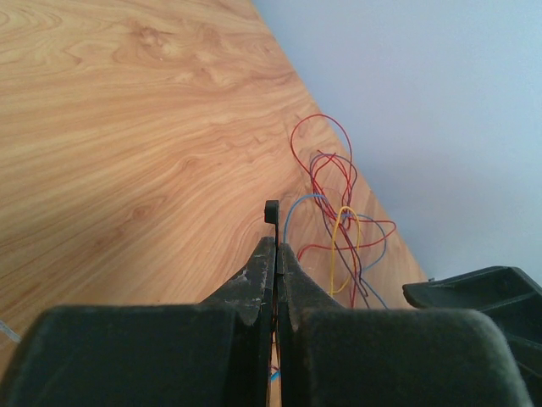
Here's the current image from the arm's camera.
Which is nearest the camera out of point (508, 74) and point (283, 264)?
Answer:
point (283, 264)
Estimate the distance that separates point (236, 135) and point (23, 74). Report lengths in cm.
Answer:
16.4 cm
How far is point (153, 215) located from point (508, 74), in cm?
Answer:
62.4 cm
